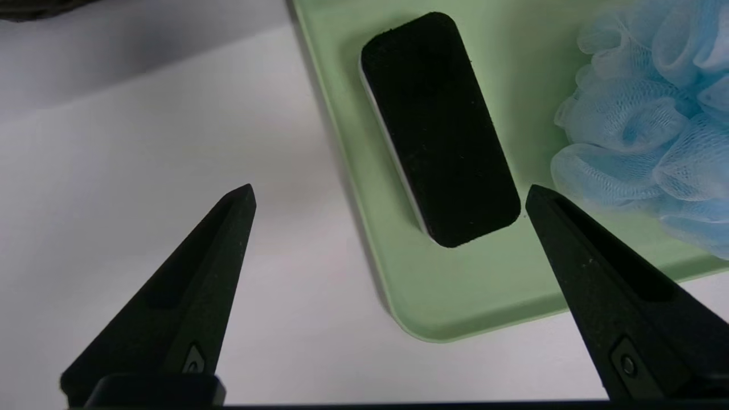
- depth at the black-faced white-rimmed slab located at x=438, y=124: 20.1 cm.
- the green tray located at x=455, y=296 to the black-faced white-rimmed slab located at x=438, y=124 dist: 11.9 cm.
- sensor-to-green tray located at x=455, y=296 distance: 25.0 cm.
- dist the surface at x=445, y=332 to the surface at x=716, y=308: 18.1 cm.
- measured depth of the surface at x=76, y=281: 26.2 cm.
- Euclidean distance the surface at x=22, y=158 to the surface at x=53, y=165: 2.2 cm.
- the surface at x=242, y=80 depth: 23.4 cm.
